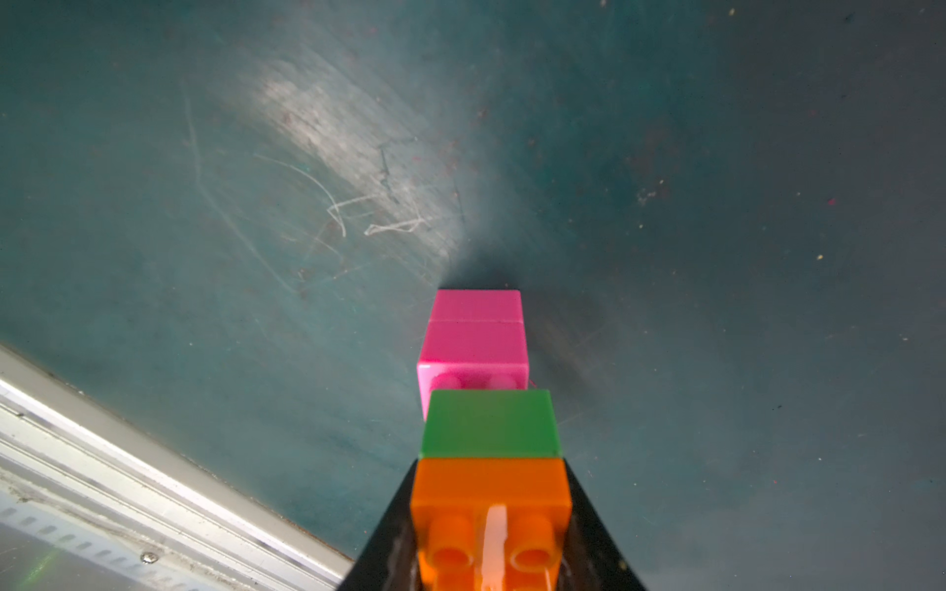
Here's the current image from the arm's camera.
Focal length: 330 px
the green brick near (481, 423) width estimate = 16mm
